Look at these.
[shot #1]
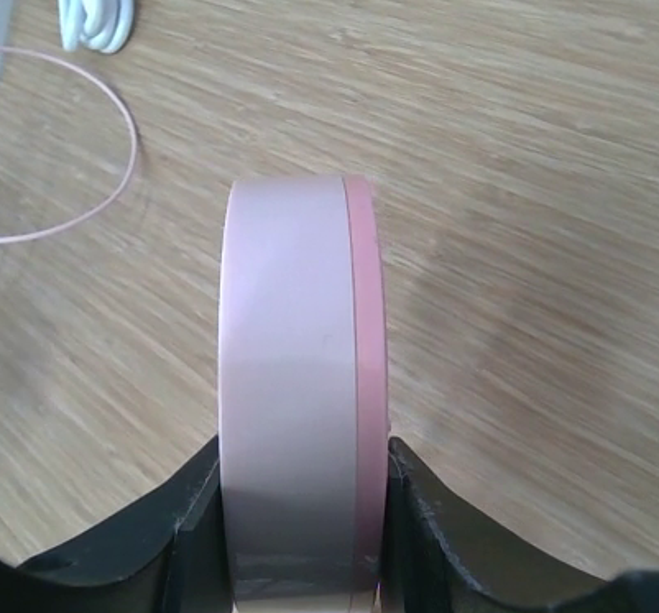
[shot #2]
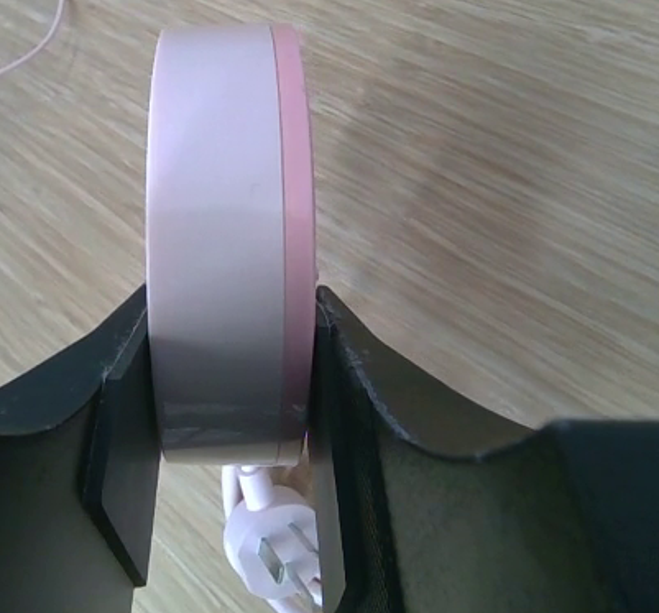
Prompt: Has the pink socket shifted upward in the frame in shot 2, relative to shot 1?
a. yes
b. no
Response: a.

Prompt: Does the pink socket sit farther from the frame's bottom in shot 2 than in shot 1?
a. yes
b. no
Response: a.

